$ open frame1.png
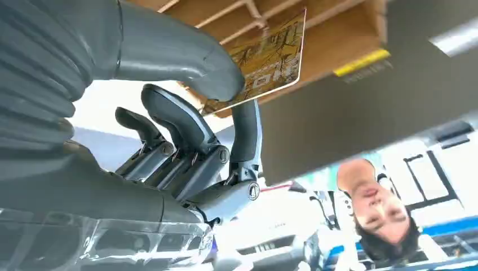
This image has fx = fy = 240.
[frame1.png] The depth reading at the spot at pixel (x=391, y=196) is 30 inches.
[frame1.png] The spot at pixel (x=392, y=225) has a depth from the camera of 29 inches.
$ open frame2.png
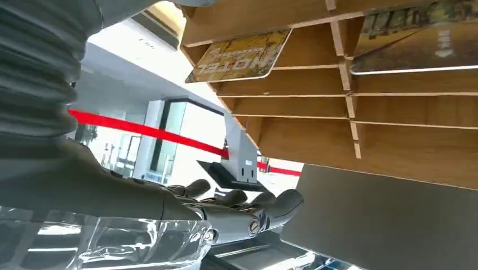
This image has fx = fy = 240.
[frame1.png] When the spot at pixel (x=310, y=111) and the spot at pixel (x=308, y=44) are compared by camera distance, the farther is the spot at pixel (x=310, y=111).
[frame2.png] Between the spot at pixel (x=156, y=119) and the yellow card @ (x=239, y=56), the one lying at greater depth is the spot at pixel (x=156, y=119).
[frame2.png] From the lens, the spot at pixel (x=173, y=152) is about 146 inches away.
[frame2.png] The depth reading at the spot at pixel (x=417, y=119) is 6 inches.
